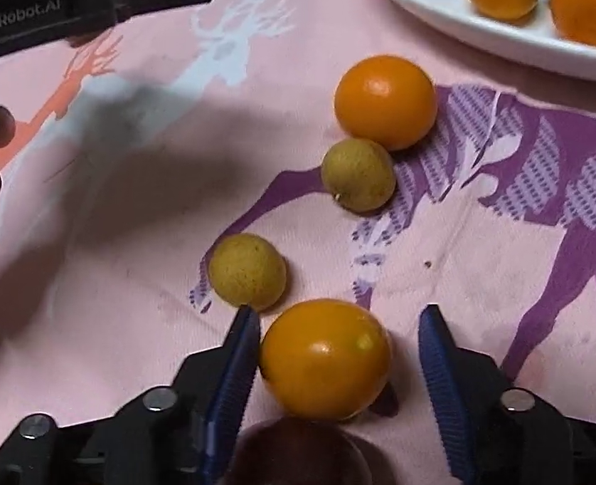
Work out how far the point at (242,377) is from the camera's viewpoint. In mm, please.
approximately 99 millimeters
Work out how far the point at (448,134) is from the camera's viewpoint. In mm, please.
approximately 160 millimeters
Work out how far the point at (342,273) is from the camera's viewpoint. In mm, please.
approximately 148 millimeters
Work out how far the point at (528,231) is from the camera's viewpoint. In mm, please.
approximately 132 millimeters
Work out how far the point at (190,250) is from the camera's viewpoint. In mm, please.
approximately 172 millimeters
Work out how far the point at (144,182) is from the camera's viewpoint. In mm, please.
approximately 200 millimeters
